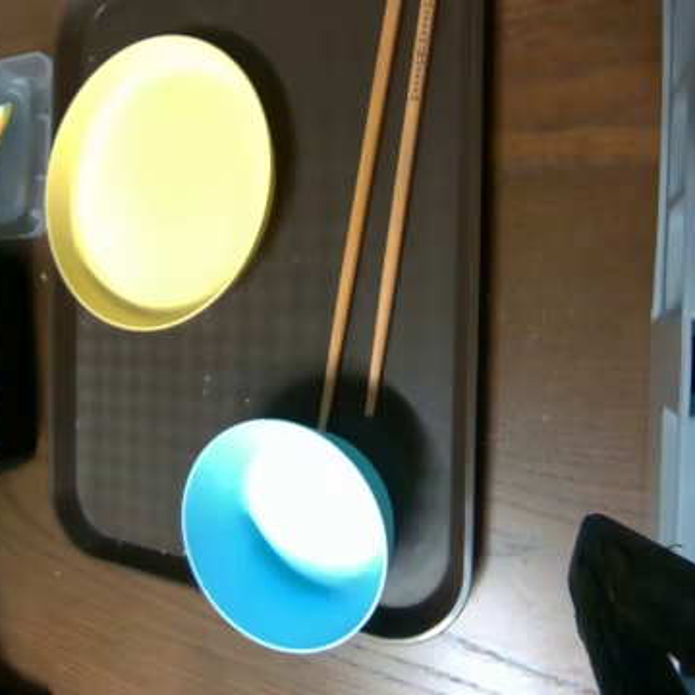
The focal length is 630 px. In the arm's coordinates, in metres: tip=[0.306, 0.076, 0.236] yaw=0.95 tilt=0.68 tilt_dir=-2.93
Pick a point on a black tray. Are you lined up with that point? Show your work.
Black tray: at (155, 389)
Spot straight below the gripper: (517, 421)
Gap right in the image ≈ -0.225 m
Gap up in the image ≈ 0.007 m
Image right, in the arm's axes = (cos(yaw), sin(yaw)) = (cos(0.95), sin(0.95)) = (0.582, 0.813)
Image up, in the arm's axes = (-sin(yaw), cos(yaw)) = (-0.813, 0.582)
Move = gap right × image right + gap up × image up = -0.225 × (0.582, 0.813) + 0.007 × (-0.813, 0.582) = (-0.137, -0.179) m
Target = tip + move = (0.306, 0.076) + (-0.137, -0.179) = (0.169, -0.103) m
Distance to move = √((-0.137)² + (-0.179)²) = 0.225 m
Lined up (within 0.02 m)? 0.225 ≥ 0.02, so no
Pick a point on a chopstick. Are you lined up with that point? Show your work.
Chopstick: at (377, 95)
Spot straight below the gripper: (517, 421)
Gap right in the image ≈ -0.069 m
Gap up in the image ≈ 0.170 m
Image right, in the arm's axes = (cos(yaw), sin(yaw)) = (cos(0.95), sin(0.95)) = (0.582, 0.813)
Image up, in the arm's axes = (-sin(yaw), cos(yaw)) = (-0.813, 0.582)
Move = gap right × image right + gap up × image up = -0.069 × (0.582, 0.813) + 0.170 × (-0.813, 0.582) = (-0.178, 0.043) m
Target = tip + move = (0.306, 0.076) + (-0.178, 0.043) = (0.128, 0.119) m
Distance to move = √((-0.178)² + 0.043²) = 0.183 m
Lined up (within 0.02 m)? 0.183 ≥ 0.02, so no
